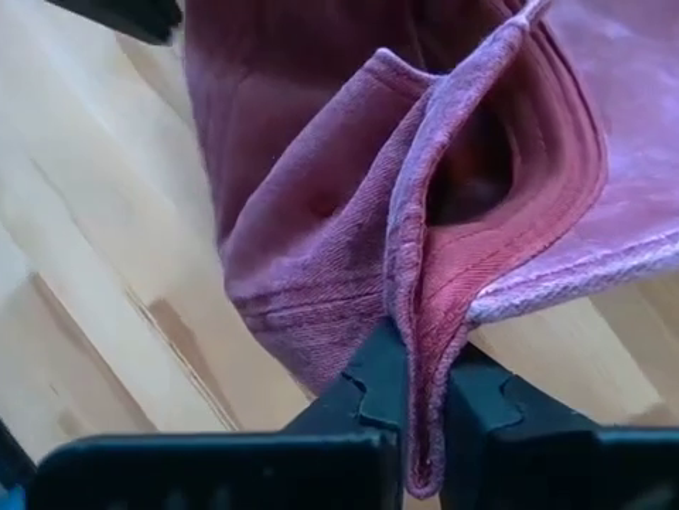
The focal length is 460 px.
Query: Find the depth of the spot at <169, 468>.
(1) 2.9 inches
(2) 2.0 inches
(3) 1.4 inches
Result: (3)
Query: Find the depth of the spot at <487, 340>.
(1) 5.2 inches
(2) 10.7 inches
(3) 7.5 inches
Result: (3)
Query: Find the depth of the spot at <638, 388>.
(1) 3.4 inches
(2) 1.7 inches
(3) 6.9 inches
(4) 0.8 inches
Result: (3)
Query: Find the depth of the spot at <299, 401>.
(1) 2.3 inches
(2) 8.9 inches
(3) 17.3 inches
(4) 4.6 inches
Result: (2)
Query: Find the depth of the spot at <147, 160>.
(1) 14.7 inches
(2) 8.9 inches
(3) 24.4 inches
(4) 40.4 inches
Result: (2)
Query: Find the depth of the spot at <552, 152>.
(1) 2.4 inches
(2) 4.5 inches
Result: (2)
